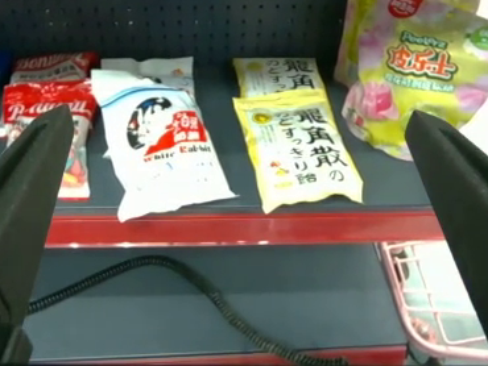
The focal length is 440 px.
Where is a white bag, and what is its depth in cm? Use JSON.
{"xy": [165, 141], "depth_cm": 49.1}
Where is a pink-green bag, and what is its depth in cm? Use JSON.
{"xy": [409, 42], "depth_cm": 48.1}
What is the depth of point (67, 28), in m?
0.61
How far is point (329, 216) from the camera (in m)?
0.48
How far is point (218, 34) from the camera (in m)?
0.62
